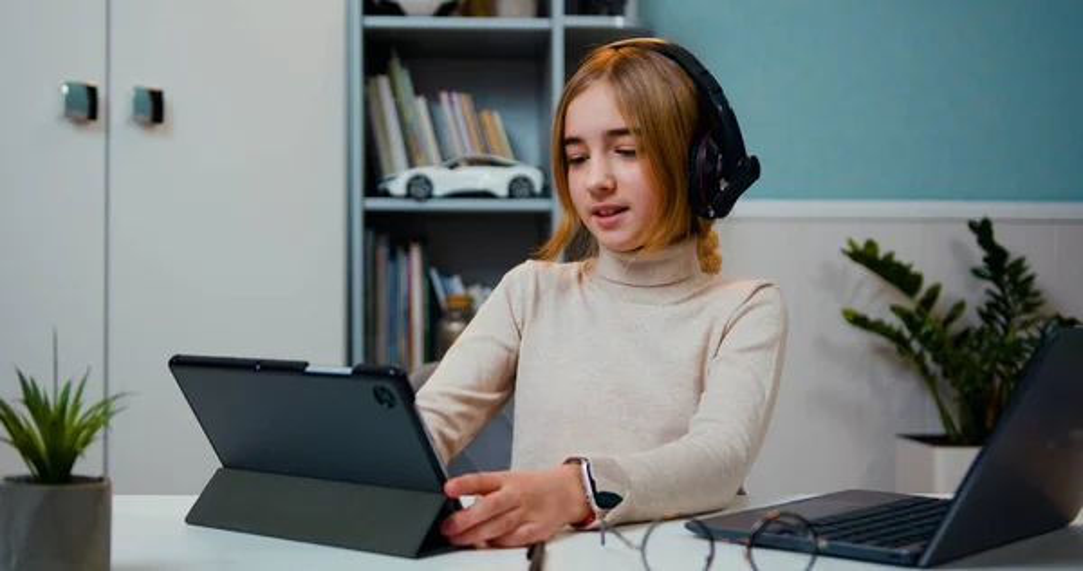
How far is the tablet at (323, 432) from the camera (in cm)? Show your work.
Edges: (170, 360), (440, 492)
Physical size: about 23.0 cm
Size in pixels = sqrt((440 - 170)^2 + (492 - 360)^2) = 301 px
Focal length: about 1300 px
Depth = focal length * physical size / size in pixels = 1300 * 23.0 / 301 = 99.3 cm
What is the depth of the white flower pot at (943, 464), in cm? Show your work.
Edges: (895, 448), (980, 448)
Physical size: about 18.5 cm
Size in pixels = 980 - 895 = 85 px
Depth = focal length * physical size / size in pixels = 1300 * 18.5 / 85 = 282.9 cm
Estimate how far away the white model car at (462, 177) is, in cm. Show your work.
Edges: (381, 180), (546, 178)
Physical size: about 33.7 cm
Size in pixels = sqrt((546 - 381)^2 + (180 - 178)^2) = 165 px
Depth = focal length * physical size / size in pixels = 1300 * 33.7 / 165 = 265.5 cm
